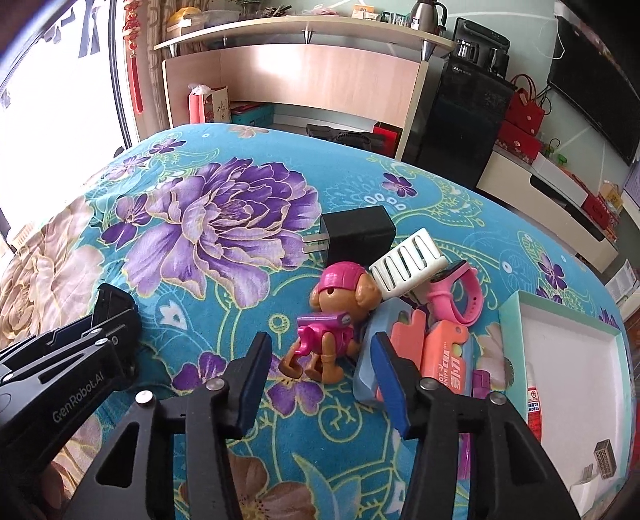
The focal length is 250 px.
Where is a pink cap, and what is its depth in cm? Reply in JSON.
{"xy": [343, 275], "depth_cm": 14.6}
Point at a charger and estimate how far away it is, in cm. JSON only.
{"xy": [359, 235], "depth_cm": 16.7}
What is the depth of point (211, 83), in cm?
105.0
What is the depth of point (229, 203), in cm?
22.7
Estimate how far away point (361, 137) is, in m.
0.845
